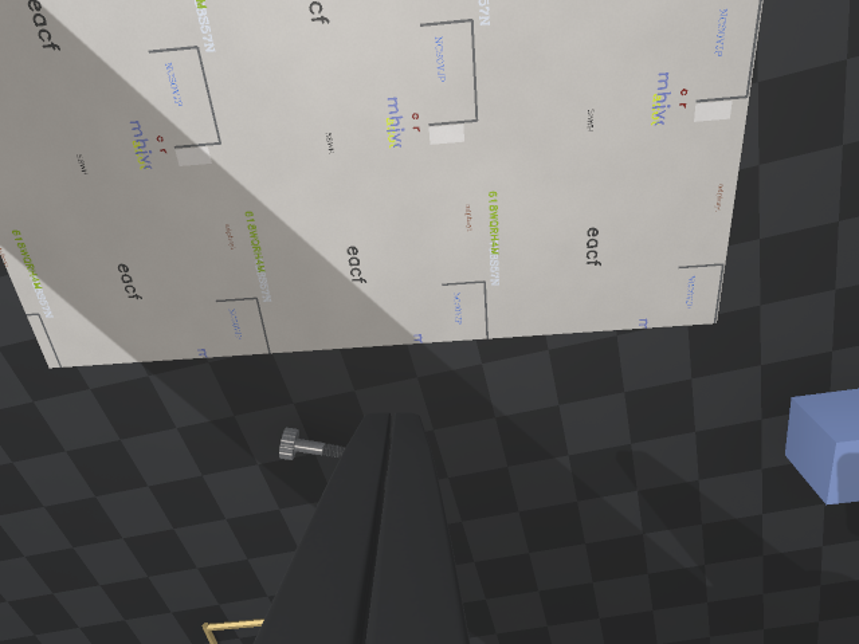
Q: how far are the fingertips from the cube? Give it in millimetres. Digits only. 207
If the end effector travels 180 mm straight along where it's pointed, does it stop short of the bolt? no
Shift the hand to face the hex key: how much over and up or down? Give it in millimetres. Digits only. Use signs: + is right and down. (-109, 229)
